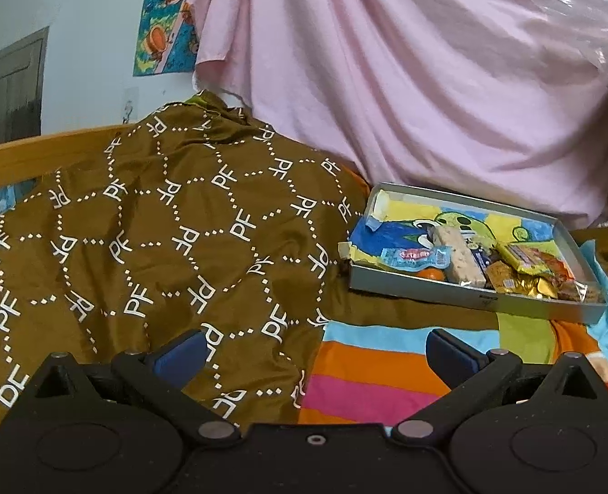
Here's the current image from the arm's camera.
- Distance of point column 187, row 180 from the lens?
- 0.397 meters
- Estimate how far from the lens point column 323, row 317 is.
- 0.384 meters
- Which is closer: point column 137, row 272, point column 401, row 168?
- point column 137, row 272
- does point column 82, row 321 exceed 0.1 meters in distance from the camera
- yep
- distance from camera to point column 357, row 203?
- 0.476 meters
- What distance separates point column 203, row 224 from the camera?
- 0.377 meters
